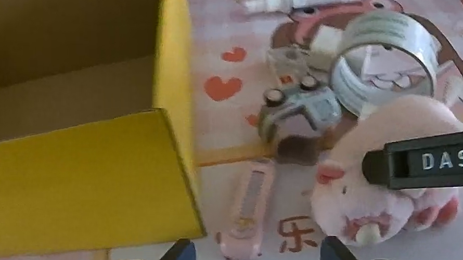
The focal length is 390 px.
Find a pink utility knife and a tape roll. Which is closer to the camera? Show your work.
Pink utility knife: pixel (249, 209), depth ≈ 24.8 cm
Tape roll: pixel (384, 59), depth ≈ 36.3 cm
Compare the depths: 24.8 < 36.3
Answer: pink utility knife
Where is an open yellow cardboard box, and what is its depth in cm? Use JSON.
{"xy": [41, 178], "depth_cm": 17.6}
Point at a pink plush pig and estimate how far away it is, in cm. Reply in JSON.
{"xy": [384, 204], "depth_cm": 20.7}
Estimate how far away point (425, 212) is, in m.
0.223
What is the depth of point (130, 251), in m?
0.245
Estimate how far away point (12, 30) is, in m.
0.313
